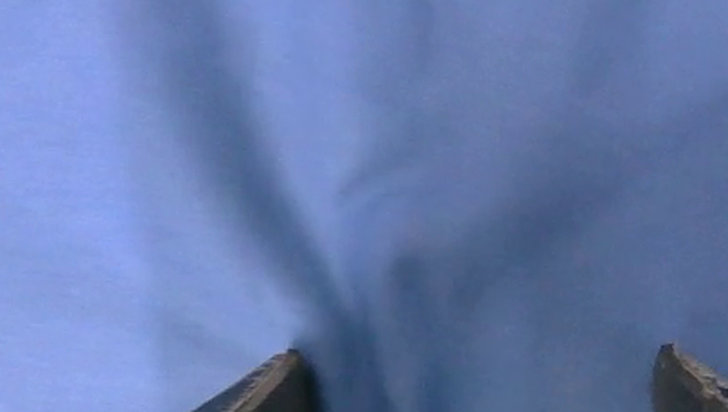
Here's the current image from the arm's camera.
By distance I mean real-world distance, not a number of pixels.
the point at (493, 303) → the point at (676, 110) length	51 mm.
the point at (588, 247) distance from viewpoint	146 mm.
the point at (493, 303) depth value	149 mm.
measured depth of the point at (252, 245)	156 mm.
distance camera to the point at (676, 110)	143 mm.
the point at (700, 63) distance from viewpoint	143 mm.
